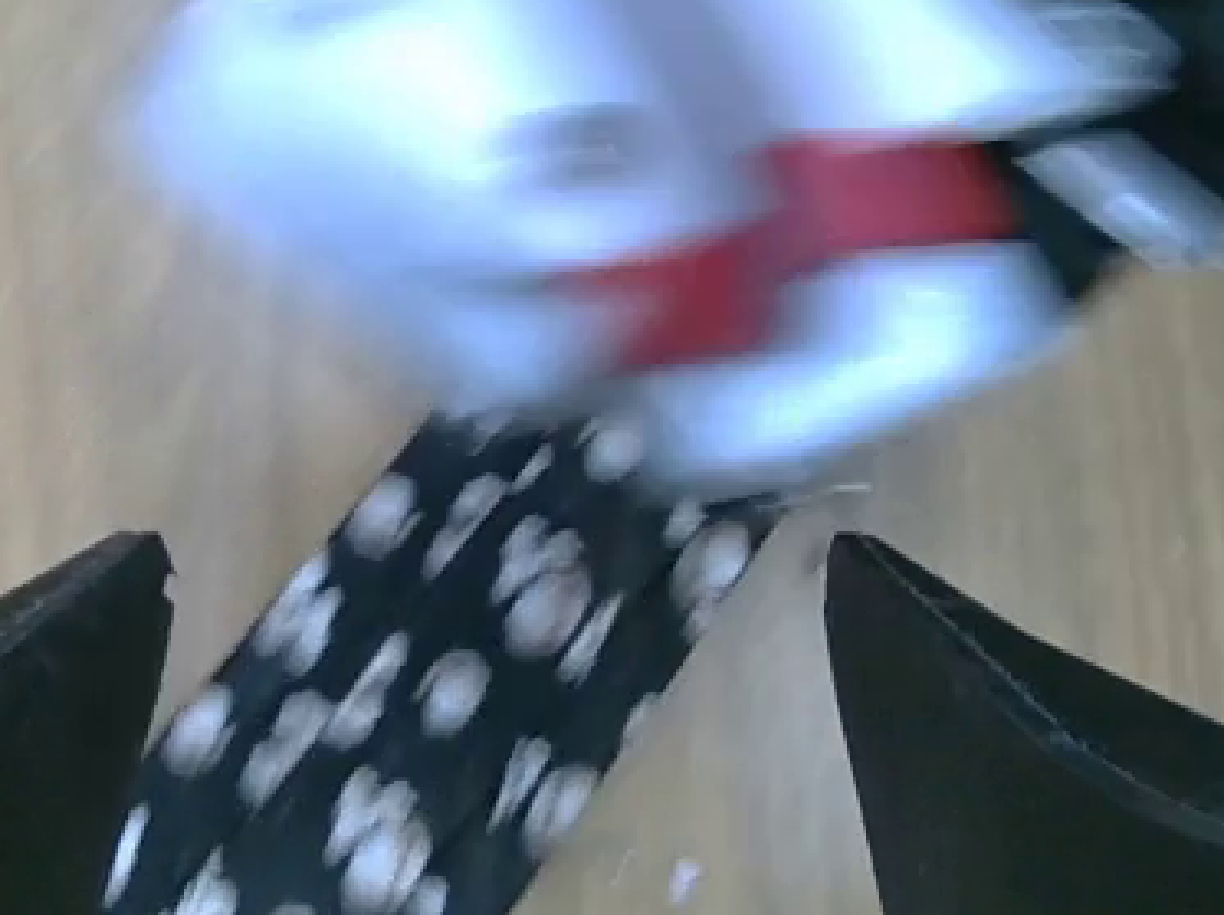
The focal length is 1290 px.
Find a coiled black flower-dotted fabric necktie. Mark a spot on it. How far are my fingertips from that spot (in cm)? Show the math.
Where the fingertips would meet: at (491, 568), depth ≈ 14.9 cm
Coiled black flower-dotted fabric necktie: at (359, 798), depth ≈ 24.8 cm
Forward = object depth - fingertip depth = 24.8 - 14.9 = 9.9 cm
Right of the fingertips ≈ -3.0 cm
Down from the fingertips ≈ 5.7 cm
Total distance = √(forward² + right² + down²) = √(9.9² + (-3.0)² + 5.7²) = 11.8 cm
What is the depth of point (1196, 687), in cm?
26.3
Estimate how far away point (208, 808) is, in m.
0.246
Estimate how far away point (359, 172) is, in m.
0.087
